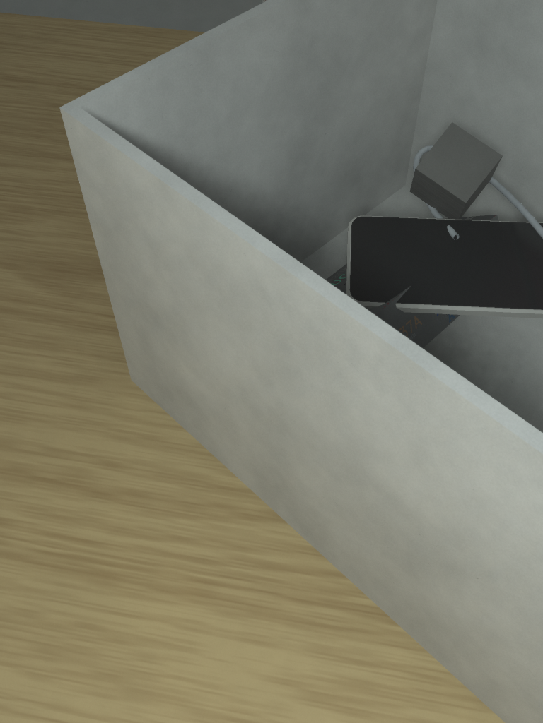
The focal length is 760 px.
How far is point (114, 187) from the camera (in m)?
0.36
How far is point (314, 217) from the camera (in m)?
0.57
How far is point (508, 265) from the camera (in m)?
0.47
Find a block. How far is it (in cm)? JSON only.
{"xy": [454, 172], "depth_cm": 46.7}
